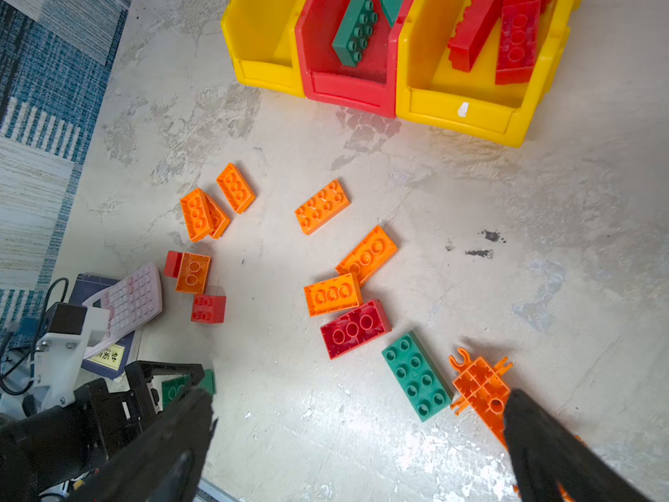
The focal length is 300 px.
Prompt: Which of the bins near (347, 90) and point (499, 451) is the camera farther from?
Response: bins near (347, 90)

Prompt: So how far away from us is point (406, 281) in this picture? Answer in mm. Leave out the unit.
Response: 296

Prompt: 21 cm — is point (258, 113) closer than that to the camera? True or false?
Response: false

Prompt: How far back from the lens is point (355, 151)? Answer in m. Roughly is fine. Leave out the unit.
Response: 0.34

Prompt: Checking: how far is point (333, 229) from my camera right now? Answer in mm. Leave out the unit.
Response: 342

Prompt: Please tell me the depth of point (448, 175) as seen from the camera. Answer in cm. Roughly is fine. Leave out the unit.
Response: 29

